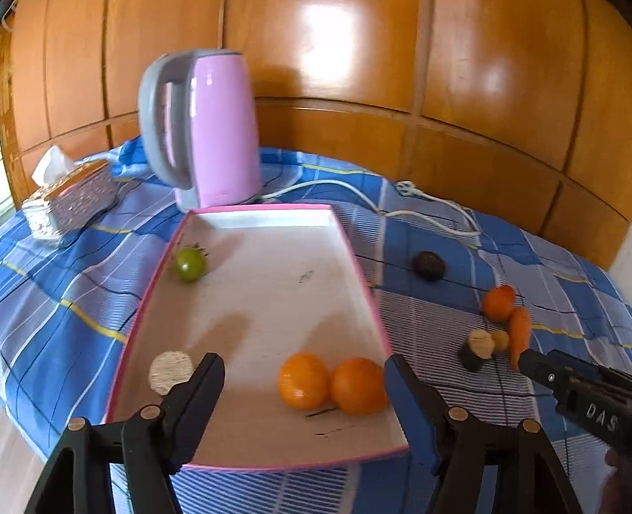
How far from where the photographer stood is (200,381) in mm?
82

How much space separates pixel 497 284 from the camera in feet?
1.028

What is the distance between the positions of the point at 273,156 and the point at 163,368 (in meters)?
0.466

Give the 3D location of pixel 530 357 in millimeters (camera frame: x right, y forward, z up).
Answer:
(152, 138, -64)

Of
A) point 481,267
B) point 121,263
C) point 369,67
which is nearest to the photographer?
point 121,263

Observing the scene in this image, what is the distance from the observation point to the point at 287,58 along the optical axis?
431 mm

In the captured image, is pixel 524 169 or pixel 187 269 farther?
pixel 524 169

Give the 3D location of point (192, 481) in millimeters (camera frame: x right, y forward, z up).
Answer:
(-76, 113, -137)

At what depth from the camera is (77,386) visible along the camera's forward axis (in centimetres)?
14.2

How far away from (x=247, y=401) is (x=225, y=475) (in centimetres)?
5.6

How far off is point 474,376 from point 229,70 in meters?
0.445

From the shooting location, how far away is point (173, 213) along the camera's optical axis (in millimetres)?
386

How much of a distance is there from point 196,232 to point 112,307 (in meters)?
0.148

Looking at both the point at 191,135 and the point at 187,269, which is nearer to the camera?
the point at 187,269

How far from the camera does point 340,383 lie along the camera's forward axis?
6.01 inches

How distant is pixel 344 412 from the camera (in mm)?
165

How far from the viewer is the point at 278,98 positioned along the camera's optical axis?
484mm

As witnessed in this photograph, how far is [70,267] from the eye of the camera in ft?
0.855

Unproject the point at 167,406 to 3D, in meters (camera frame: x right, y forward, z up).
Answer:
(-0.046, 0.067, -0.045)

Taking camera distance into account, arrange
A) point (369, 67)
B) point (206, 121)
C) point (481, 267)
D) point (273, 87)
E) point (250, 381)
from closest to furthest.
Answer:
point (250, 381) → point (206, 121) → point (481, 267) → point (369, 67) → point (273, 87)

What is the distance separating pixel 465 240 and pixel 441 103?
0.272m

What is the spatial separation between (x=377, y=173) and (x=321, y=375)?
0.453m

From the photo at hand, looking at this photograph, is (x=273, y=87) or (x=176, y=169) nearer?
(x=176, y=169)
